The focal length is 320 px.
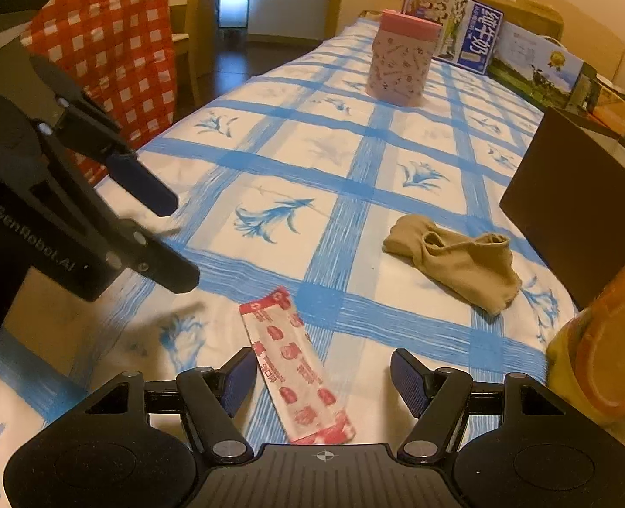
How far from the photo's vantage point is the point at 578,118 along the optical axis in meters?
0.225

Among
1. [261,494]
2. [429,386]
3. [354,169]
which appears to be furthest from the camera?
[354,169]

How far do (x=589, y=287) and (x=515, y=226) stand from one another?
0.095 m

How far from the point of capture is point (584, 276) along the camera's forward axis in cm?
19.9

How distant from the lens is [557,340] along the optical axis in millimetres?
176

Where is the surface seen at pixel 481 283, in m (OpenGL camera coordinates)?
(0.111, -0.018, -0.194)

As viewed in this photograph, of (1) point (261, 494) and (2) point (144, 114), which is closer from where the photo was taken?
(1) point (261, 494)

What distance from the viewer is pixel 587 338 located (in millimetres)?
140

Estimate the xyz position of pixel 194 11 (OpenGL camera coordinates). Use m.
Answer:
(-0.522, 1.068, -1.065)

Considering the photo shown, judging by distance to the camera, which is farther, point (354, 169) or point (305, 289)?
point (354, 169)

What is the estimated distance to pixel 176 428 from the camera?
11.7 cm

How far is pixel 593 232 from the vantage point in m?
0.185

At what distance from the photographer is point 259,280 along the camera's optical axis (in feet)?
0.639

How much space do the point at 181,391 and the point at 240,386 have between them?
3.3 centimetres

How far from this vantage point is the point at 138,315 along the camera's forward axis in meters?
0.167

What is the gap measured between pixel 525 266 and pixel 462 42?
31.55 inches

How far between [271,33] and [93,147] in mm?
3057

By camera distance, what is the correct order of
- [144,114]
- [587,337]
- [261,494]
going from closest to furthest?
[261,494] → [587,337] → [144,114]

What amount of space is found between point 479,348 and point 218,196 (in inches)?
8.40

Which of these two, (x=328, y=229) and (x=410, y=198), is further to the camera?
(x=410, y=198)

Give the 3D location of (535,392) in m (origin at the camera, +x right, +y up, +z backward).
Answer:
(0.060, -0.036, -0.067)

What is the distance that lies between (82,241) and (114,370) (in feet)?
0.315

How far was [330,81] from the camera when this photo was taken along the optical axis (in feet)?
1.484
